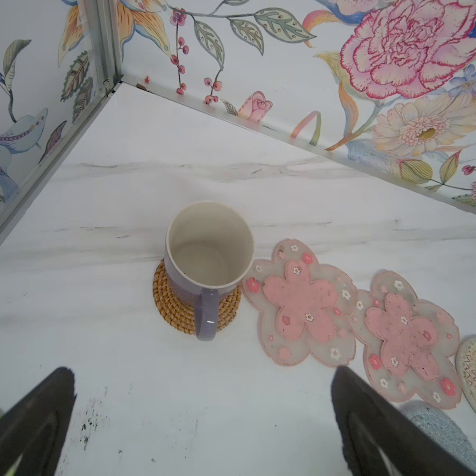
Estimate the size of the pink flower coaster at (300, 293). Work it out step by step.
True span ≈ 14.8 cm
Edges: (298, 363), (300, 241)
Span in pixels = √((300 − 298)² + (363 − 241)²) = 122 px
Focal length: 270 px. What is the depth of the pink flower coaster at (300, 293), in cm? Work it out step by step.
Distance = focal length × true span / span in pixels = 270 × 14.8 / 122 = 32.8 cm
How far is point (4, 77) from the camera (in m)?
0.324
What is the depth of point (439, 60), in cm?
36.6
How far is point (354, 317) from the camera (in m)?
0.341
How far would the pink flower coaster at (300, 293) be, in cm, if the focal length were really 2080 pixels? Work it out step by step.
Distance = focal length × true span / span in pixels = 2080 × 14.8 / 122 = 252.3 cm
